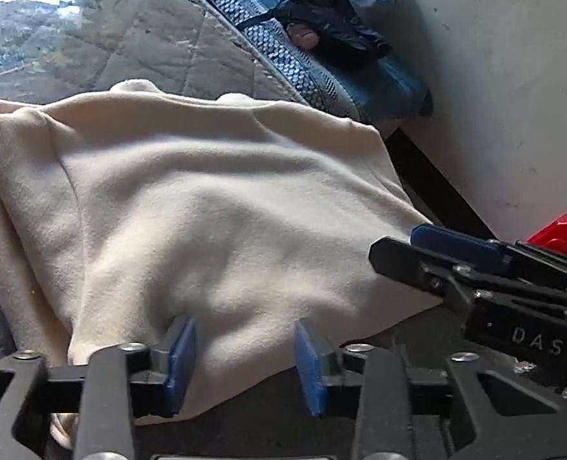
### How far off is pixel [213, 426] from whoever took this picture, in m? Roughly is fine.
0.18

### Estimate the camera's range to pixel [326, 98]. I need it in m. Roughly is fine.
1.31

### Estimate how far from the lens pixel [217, 285] is. I need it in m. Roughly is fine.
0.19

### I'm wondering how far pixel [217, 285] is from pixel [229, 230]. I need it in m. Roughly is fine.
0.03

### What depth would a depth sensor at the camera report for pixel [229, 230], in m? Roughly is fine.
0.21

